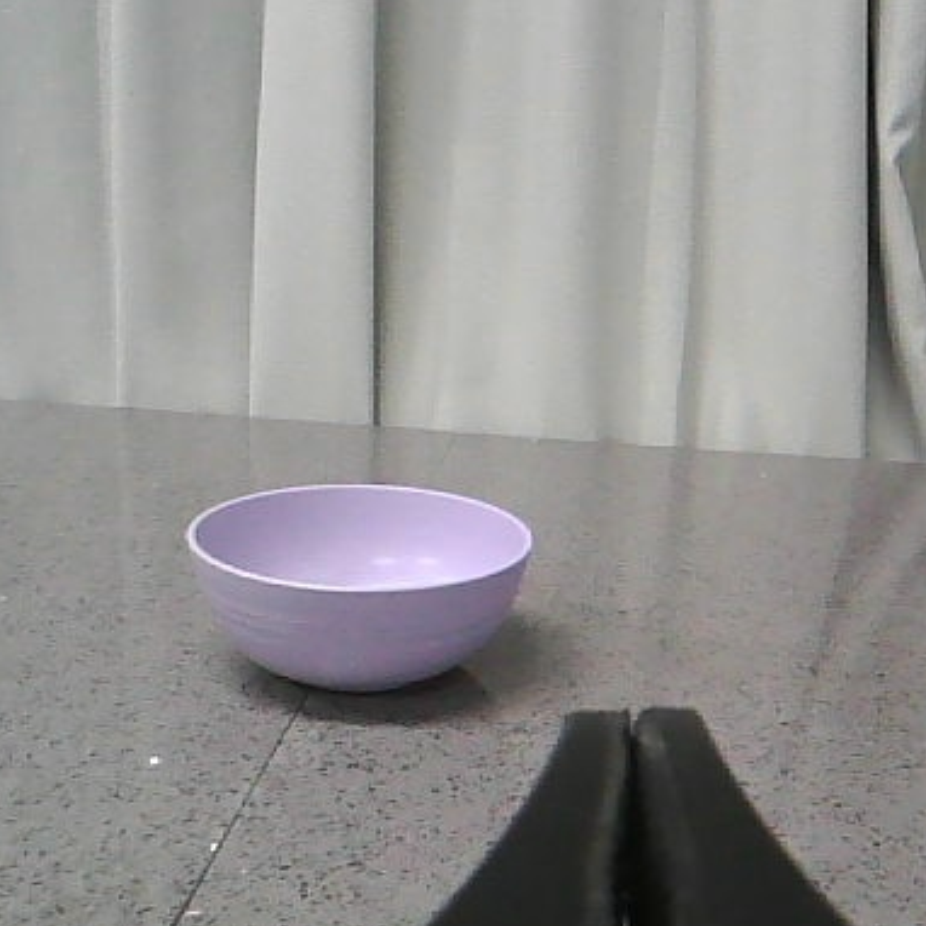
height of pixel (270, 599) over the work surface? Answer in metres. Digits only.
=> 0.05
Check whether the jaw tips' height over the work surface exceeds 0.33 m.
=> No
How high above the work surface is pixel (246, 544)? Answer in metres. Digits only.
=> 0.04
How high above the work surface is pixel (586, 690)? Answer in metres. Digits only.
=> 0.00
